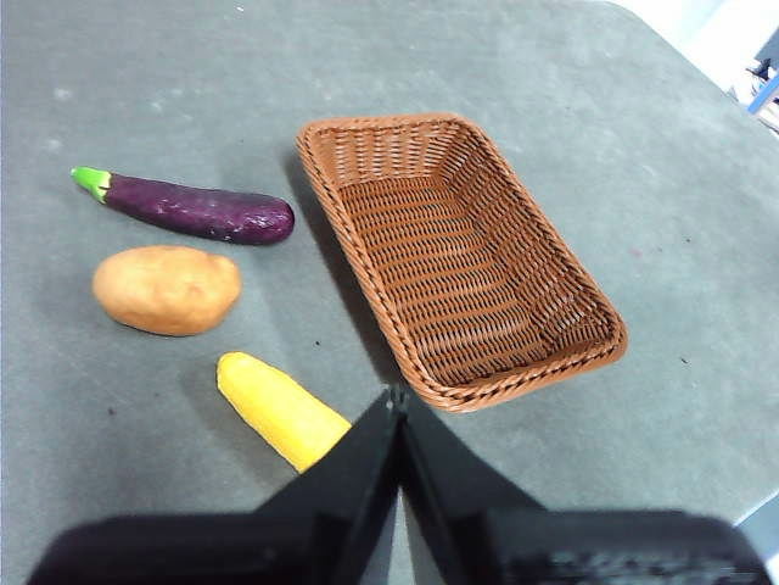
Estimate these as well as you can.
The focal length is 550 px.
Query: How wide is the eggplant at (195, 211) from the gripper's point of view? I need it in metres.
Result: 0.038m
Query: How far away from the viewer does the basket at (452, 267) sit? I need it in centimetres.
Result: 51.0cm
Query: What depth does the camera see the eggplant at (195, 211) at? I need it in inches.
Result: 17.2in
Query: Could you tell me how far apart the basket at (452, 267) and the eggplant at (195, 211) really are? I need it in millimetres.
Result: 226mm
